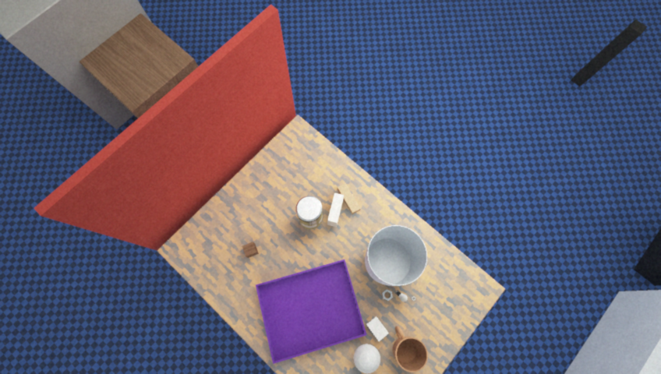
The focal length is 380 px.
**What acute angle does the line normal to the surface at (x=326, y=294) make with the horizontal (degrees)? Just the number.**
90

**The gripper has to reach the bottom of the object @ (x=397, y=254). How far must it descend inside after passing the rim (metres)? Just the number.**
0.151

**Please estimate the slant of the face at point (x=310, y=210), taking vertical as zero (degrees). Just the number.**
90

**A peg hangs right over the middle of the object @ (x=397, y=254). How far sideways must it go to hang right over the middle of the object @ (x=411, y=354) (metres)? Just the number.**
0.228

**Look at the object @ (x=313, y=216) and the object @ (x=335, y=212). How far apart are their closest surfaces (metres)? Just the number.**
0.017

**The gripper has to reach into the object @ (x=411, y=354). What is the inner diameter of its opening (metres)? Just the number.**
0.071

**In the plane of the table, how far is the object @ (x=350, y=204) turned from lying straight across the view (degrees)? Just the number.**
61

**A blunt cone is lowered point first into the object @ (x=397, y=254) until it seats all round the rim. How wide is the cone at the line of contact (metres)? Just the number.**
0.138

